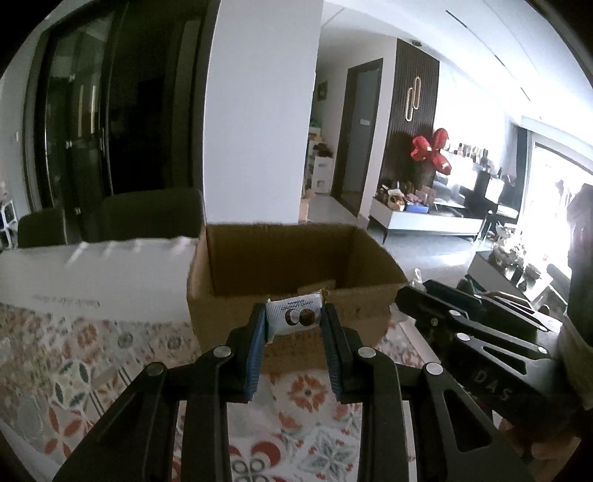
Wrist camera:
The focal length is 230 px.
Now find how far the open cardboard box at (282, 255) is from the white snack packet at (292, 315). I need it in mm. About 223 millimeters.
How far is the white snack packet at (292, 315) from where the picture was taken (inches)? Maybe 4.7 inches.
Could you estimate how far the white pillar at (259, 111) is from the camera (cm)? Approximately 106.1 centimeters.
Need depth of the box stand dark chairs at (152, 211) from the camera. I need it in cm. 55.9 centimeters, roughly.
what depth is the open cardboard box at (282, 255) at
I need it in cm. 34.0 centimeters or so.
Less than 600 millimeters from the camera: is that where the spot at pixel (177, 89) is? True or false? false
